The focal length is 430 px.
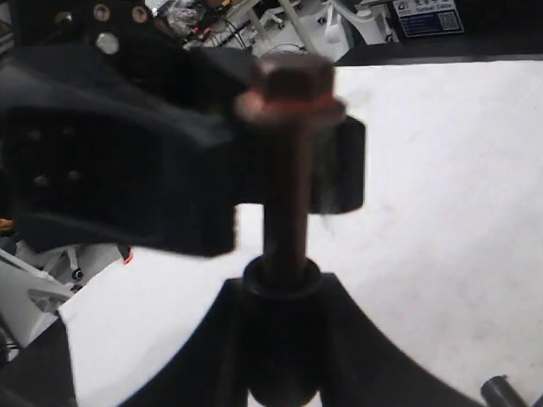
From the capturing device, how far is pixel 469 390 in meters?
0.268

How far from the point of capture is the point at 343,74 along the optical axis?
27.81 inches

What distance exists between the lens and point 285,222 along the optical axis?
8.9cm

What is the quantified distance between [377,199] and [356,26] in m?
0.946

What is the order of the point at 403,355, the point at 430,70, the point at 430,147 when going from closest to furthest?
the point at 403,355 < the point at 430,147 < the point at 430,70

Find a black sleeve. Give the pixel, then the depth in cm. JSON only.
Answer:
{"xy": [281, 354], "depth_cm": 9.9}

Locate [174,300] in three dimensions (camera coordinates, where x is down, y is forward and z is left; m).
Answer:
(0.111, 0.505, 0.111)

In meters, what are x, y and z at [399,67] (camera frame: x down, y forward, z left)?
(-0.197, 0.620, -0.186)

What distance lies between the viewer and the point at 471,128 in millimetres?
442

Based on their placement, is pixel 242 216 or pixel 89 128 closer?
pixel 89 128

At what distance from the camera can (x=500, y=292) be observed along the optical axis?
30.1 centimetres

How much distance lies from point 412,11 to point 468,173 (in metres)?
0.395

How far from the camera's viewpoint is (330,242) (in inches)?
16.99

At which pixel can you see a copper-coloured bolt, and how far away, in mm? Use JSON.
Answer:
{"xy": [288, 205], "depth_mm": 87}

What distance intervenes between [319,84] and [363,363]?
5.0 cm

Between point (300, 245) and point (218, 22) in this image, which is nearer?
point (300, 245)

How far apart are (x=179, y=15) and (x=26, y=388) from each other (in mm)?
1969

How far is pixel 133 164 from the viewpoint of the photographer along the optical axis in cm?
11.2

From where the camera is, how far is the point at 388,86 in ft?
1.966
